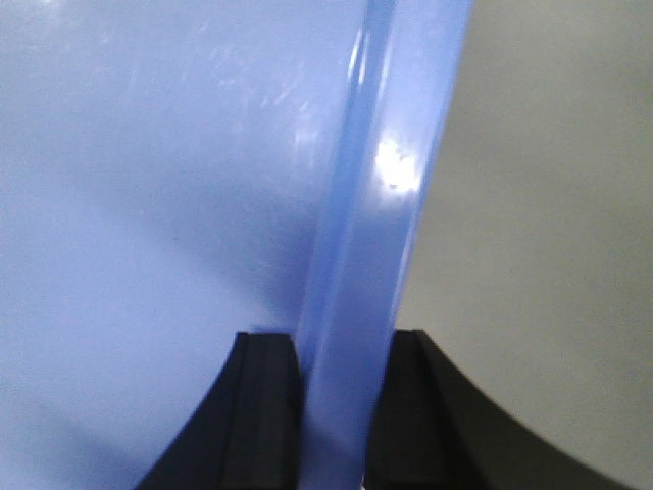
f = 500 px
Estimate the camera's range to the spot at pixel (x=259, y=244). (Unit: mm) -> 142 millimeters
Find the real distance, not the image one, between the spot at pixel (x=222, y=420) and the spot at pixel (x=320, y=450). (Unit: mm) -> 21 millimeters
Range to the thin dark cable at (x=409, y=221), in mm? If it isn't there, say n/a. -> n/a
What's the range from the camera to the glossy tray floor at (x=154, y=204), in mm? If it isn't there, say n/a. -> 142 millimeters
